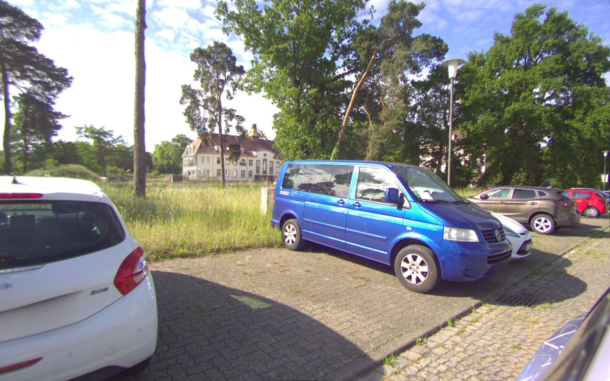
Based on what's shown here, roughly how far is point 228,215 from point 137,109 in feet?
27.1

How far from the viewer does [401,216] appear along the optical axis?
4.86m

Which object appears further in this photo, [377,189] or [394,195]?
[377,189]

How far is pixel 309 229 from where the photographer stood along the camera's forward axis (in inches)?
255

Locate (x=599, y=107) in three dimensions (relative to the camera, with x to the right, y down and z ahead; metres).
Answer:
(37.50, -9.57, 39.58)

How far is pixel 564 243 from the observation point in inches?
344

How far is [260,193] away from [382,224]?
14.2 ft

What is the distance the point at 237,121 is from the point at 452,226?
155ft

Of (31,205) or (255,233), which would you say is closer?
(31,205)

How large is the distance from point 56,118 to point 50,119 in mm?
619

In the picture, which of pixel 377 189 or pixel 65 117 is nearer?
pixel 377 189

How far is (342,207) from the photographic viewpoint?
5.76 meters

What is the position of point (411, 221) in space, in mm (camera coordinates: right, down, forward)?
(1656, 495, 4714)

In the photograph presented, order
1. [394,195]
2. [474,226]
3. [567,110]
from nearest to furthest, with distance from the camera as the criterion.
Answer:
[474,226] → [394,195] → [567,110]

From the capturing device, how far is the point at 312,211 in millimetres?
6337

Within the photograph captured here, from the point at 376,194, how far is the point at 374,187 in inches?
5.7

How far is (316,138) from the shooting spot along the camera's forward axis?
1420 inches

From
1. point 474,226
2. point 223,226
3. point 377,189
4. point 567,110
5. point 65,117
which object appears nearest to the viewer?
point 474,226

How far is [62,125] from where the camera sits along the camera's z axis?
37144 mm

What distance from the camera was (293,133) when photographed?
3828 centimetres

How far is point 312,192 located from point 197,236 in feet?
8.77

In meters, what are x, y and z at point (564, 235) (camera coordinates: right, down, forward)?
(8.70, 1.53, 10.43)

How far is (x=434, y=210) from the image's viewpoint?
4536mm
